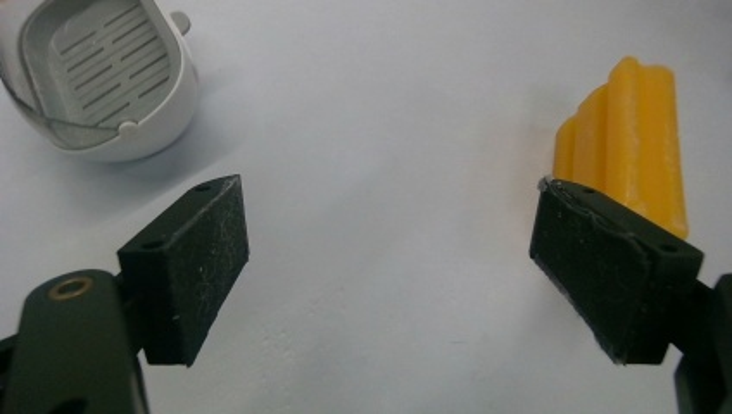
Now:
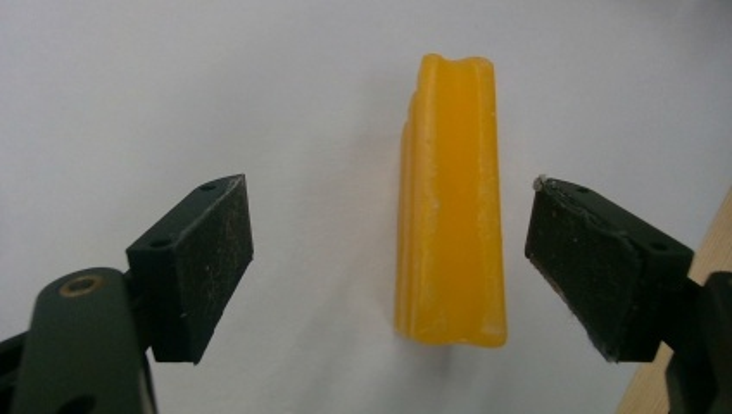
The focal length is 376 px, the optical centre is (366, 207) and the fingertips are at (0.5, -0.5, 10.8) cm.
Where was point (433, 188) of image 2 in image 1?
[635, 131]
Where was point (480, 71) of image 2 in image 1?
[666, 74]
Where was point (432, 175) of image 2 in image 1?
[634, 123]
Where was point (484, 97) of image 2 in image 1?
[668, 90]
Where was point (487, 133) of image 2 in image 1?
[672, 111]
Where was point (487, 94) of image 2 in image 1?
[671, 89]
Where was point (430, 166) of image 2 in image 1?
[633, 118]
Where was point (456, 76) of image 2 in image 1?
[648, 74]
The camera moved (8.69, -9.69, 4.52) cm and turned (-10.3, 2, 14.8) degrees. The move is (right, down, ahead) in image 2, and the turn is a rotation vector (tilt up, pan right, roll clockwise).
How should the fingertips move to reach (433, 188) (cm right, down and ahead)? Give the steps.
Same point in image 1: (635, 131)
Lens distortion: small
Without the rotation = (635, 131) rotated by (10.3, -2, -14.8) degrees = (596, -9)
Parallax in y = -9 - 188 = -197 px
Pixels from centre = -9 - 207 = -216 px
Depth = (focal length · move down - pixels from centre · move ahead) / parallax = (376 · (-9.69) - (-216) · 4.52) / (-197) = (-3643.44 - (-976.32)) / (-197) = -2667.12 / (-197) = 13.5 cm
Right of the camera = (x - centre x) · depth / focal length = (433 - 366) · 13.5 / 376 = 2.4 cm
Down from the camera = (y - centre y) · depth / focal length = (188 - 207) · 13.5 / 376 = -0.7 cm
Offset = (right, down, depth) - fingertips = (2.4, -0.7, 13.5) - (0.5, -0.5, 10.8) = (1.9, -0.2, 2.7) cm
If I closed now, would that point be between the fingertips? no
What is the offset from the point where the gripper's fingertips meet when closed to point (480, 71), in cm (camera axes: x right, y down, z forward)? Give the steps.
Same point in image 1: (666, 74)
Lens distortion: small
Without the rotation = (666, 74) rotated by (10.3, -2, -14.8) degrees = (619, -82)
Parallax in y = -82 - 71 = -153 px
Pixels from centre = -82 - 207 = -289 px
Depth = (focal length · move down - pixels from centre · move ahead) / parallax = (376 · (-9.69) - (-289) · 4.52) / (-153) = (-3643.44 - (-1306.28)) / (-153) = -2337.16 / (-153) = 15.3 cm
Right of the camera = (x - centre x) · depth / focal length = (480 - 366) · 15.3 / 376 = 4.6 cm
Down from the camera = (y - centre y) · depth / focal length = (71 - 207) · 15.3 / 376 = -5.5 cm
Offset = (right, down, depth) - fingertips = (4.6, -5.5, 15.3) - (0.5, -0.5, 10.8) = (4.1, -5.0, 4.5) cm
If I closed now, would that point be between the fingertips? no
